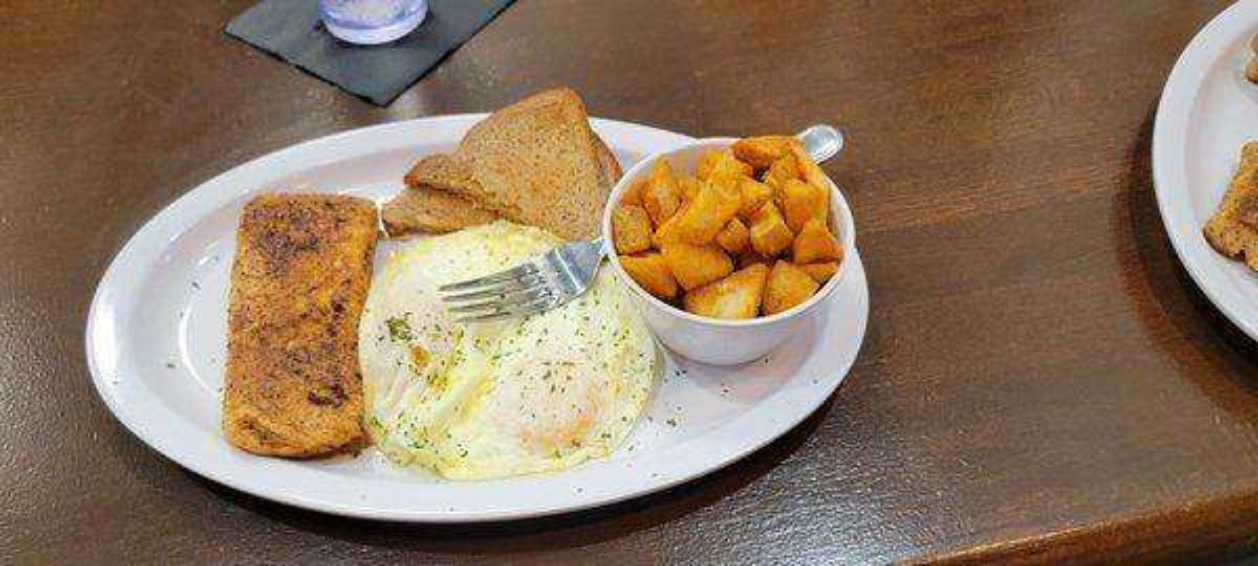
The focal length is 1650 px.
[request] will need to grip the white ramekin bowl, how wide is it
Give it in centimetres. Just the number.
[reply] 9.2
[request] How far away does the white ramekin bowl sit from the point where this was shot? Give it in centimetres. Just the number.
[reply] 64.7
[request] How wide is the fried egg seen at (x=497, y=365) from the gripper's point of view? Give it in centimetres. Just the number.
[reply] 12.1
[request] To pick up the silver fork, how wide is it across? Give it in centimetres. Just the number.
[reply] 2.1
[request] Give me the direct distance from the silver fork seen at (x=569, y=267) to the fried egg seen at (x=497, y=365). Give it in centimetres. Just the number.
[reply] 5.7
